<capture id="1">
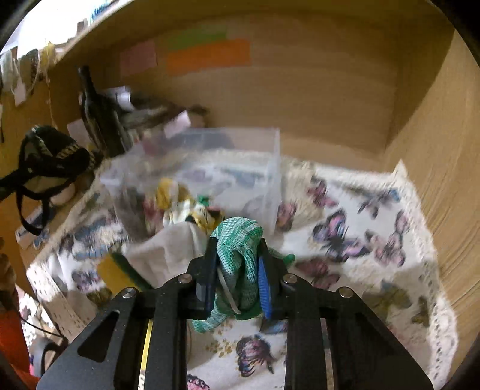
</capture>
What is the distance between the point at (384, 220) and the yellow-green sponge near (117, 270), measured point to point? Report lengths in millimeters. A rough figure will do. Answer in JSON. {"estimate_mm": 325}
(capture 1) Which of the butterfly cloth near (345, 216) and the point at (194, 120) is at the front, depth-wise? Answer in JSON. {"estimate": "butterfly cloth near (345, 216)"}
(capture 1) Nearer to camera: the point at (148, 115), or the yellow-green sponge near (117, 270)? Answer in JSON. {"estimate": "yellow-green sponge near (117, 270)"}
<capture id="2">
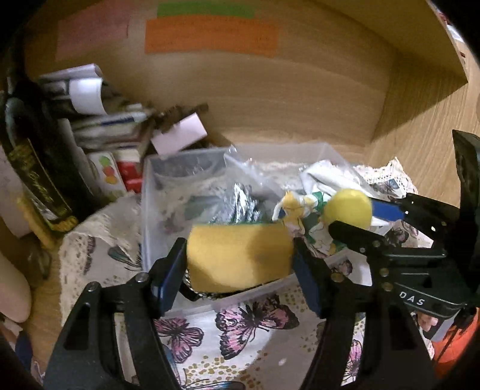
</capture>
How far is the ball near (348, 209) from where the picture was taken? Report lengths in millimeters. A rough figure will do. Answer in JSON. {"estimate_mm": 144}
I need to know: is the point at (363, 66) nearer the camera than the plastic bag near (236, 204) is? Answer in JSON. {"estimate": false}
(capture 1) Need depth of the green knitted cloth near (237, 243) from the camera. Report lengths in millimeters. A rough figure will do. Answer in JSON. {"estimate_mm": 102}
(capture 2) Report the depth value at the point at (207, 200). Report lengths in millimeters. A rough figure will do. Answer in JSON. {"estimate_mm": 249}
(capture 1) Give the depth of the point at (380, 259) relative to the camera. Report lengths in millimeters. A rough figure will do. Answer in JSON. {"estimate_mm": 172}
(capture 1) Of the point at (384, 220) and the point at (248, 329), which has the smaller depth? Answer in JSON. {"estimate": "point at (248, 329)"}
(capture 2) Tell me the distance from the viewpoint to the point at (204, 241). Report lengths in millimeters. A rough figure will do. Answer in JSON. {"estimate_mm": 110}
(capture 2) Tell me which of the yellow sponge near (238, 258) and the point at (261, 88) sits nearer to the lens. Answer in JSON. {"estimate": "yellow sponge near (238, 258)"}
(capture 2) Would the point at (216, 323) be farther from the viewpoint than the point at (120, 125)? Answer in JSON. {"estimate": false}
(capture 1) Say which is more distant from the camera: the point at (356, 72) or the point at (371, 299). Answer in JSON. {"estimate": "point at (356, 72)"}
